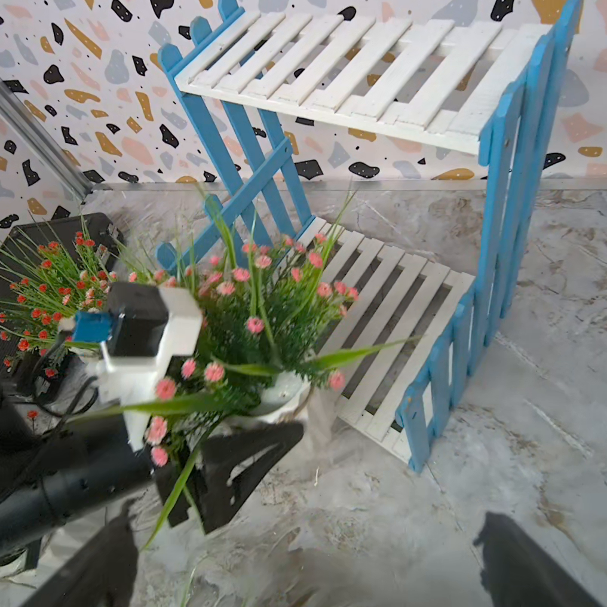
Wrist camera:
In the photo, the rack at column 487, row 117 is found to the right of the gripper.
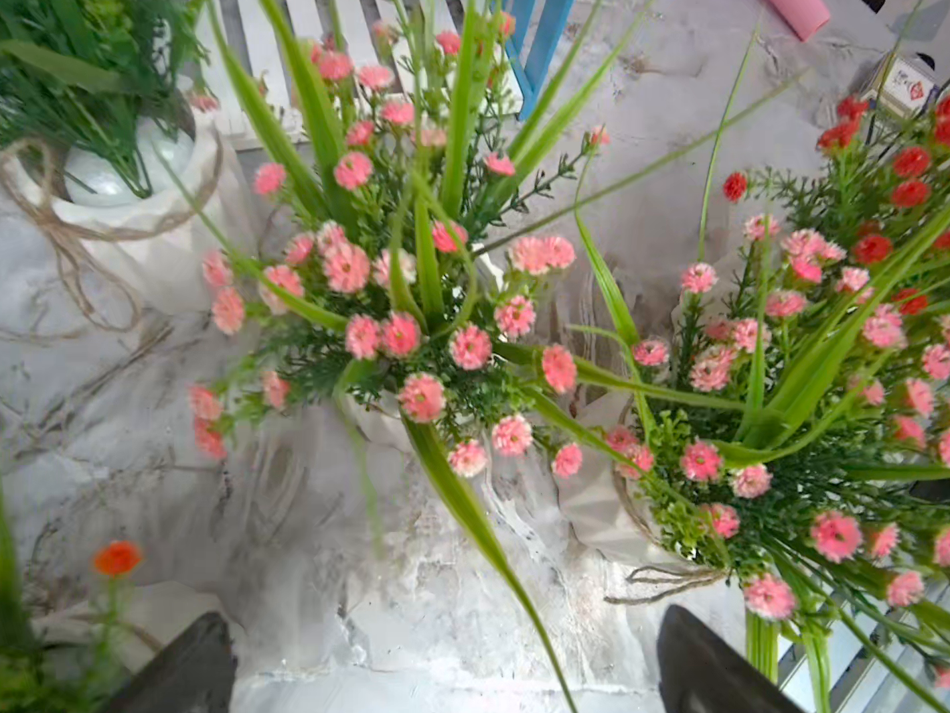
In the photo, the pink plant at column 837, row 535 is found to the right of the gripper.
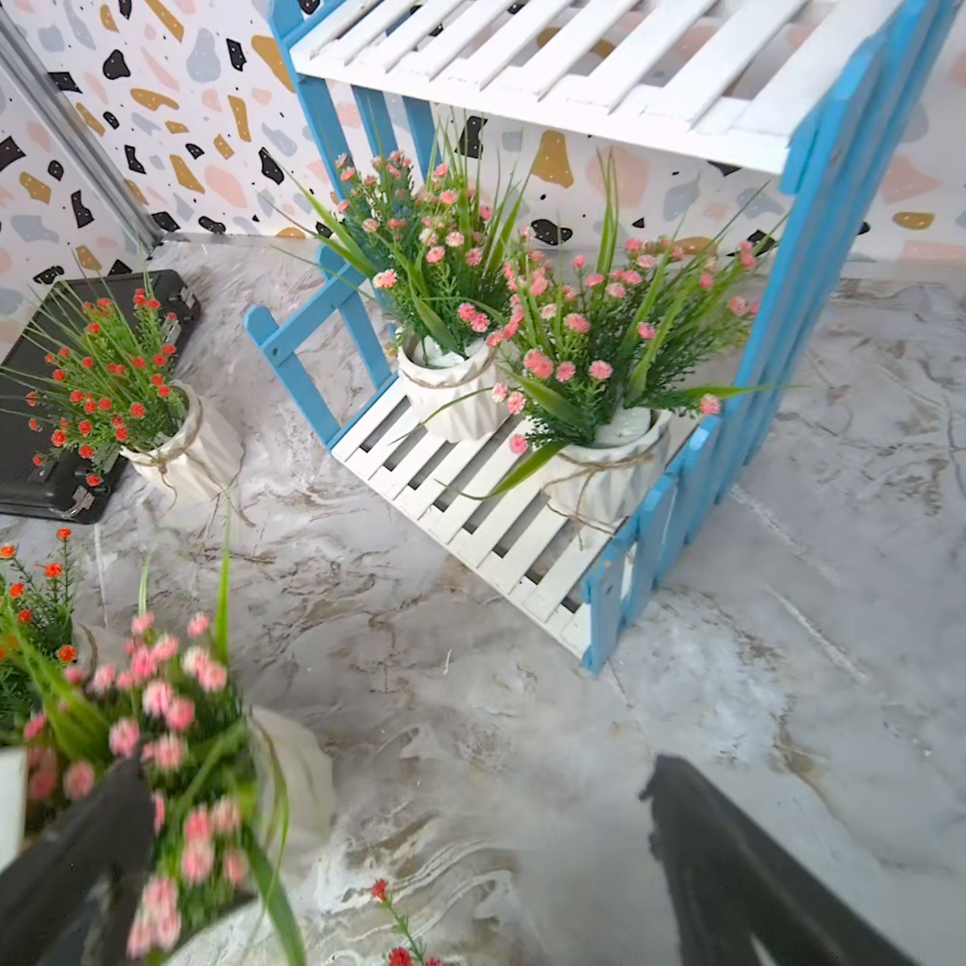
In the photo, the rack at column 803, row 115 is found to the right of the gripper.
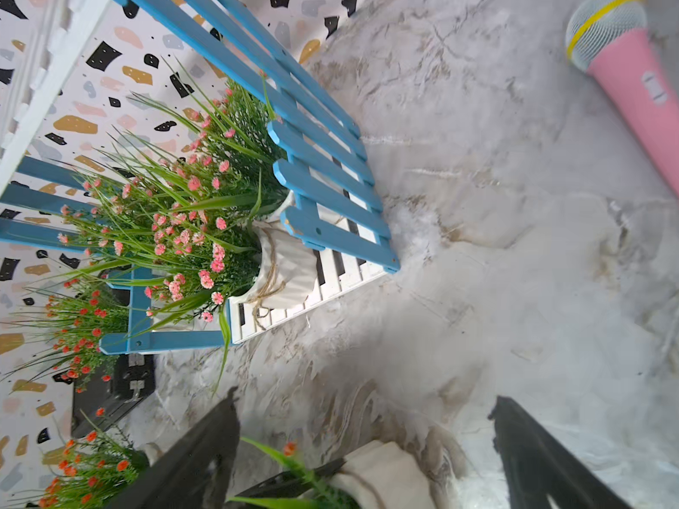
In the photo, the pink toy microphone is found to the right of the gripper.
